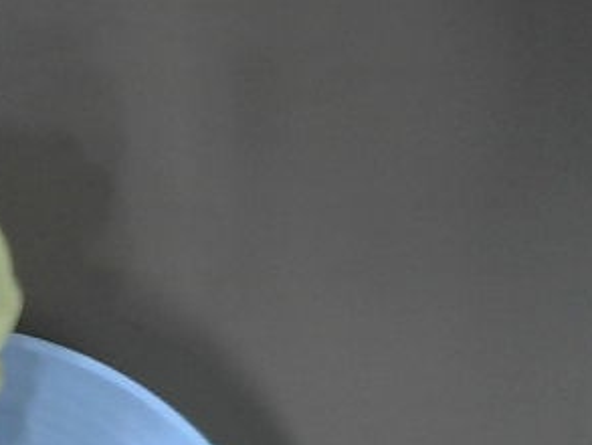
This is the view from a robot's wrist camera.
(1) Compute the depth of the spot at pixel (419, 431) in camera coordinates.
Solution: Its depth is about 29.1 cm.
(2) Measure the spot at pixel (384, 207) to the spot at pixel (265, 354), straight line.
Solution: Around 5.7 cm.
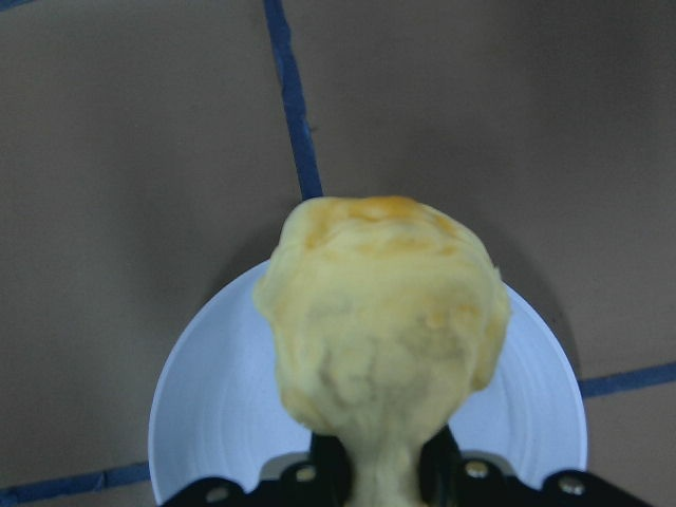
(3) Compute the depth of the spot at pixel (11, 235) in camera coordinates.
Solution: Its depth is about 24.4 cm.
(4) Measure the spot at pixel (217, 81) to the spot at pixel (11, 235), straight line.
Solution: Around 12.8 cm.
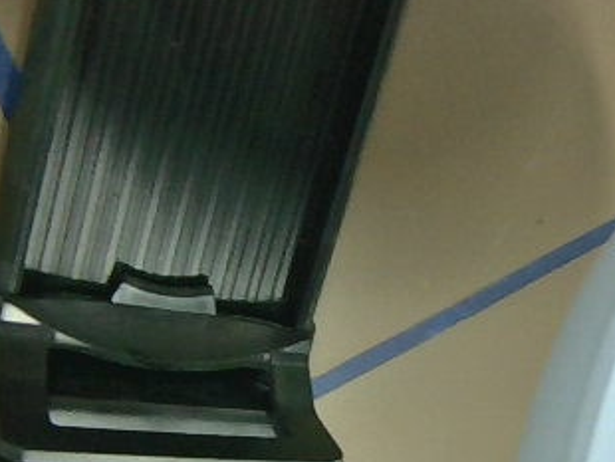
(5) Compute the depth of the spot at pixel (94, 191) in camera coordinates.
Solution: Its depth is about 30.7 cm.
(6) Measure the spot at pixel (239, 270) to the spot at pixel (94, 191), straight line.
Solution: Around 5.7 cm.
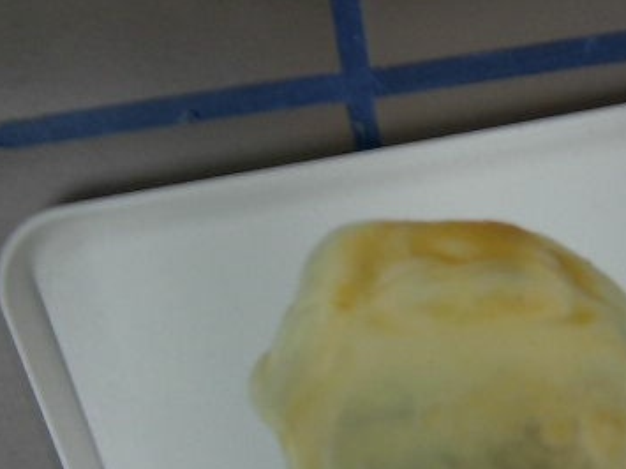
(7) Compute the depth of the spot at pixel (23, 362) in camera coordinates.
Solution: Its depth is about 32.2 cm.
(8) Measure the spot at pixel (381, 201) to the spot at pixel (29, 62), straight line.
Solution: Around 13.1 cm.
